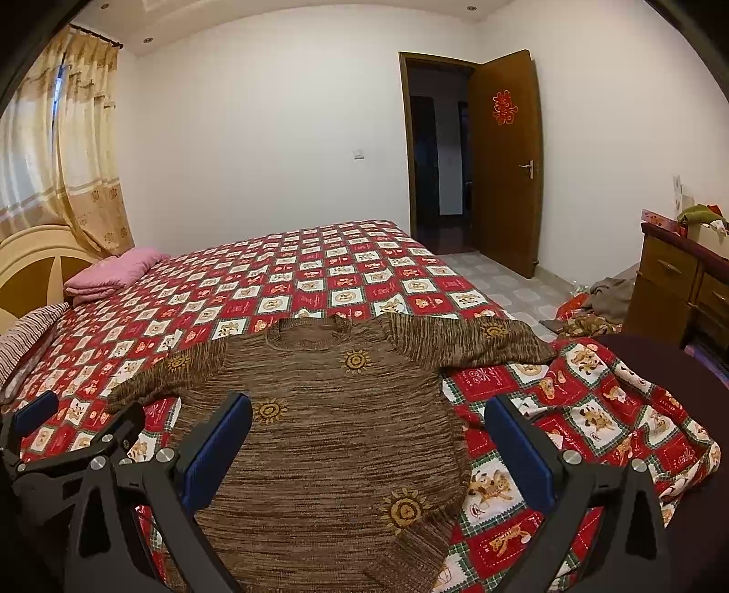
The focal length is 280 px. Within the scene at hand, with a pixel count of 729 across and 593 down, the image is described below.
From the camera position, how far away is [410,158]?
7.577ft

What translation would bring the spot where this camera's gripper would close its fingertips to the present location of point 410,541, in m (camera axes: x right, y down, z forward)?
(0.041, 0.191, 0.078)

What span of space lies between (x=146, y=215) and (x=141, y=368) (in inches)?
82.46

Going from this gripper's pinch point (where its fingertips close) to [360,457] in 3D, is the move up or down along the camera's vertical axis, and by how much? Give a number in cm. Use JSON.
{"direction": "down", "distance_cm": 13.6}

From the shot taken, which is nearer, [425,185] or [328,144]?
[328,144]

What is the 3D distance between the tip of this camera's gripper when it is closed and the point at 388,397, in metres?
0.268

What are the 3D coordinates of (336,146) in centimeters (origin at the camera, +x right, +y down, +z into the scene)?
(-26.6, -142.8, 210.0)

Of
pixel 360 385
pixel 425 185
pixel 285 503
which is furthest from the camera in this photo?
pixel 425 185

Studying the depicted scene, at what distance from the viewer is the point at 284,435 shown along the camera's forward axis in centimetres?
33.3

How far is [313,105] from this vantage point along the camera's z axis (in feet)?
6.167

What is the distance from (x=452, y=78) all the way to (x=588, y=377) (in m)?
4.008

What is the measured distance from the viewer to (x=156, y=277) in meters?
1.051

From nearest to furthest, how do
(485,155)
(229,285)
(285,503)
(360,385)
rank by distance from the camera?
(285,503), (360,385), (229,285), (485,155)

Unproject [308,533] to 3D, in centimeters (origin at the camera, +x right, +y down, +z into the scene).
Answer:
(-6.2, 22.9, 21.9)

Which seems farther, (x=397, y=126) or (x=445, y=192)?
(x=445, y=192)

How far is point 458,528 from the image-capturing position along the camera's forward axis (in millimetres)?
222

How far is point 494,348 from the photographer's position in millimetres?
443

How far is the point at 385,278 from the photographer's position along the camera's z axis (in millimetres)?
769

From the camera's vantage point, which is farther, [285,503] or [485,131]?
[485,131]

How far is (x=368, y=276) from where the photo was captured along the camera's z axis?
785mm

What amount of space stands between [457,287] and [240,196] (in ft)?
6.827

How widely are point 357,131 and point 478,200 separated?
1.529m

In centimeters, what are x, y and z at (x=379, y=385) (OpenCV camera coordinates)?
(1.7, 10.8, 40.7)

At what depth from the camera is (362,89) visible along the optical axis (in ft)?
6.238

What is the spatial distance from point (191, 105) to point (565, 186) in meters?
3.149

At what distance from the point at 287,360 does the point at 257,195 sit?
2.097m

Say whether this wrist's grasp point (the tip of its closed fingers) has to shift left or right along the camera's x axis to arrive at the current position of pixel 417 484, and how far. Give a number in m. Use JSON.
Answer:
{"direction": "right", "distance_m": 0.054}
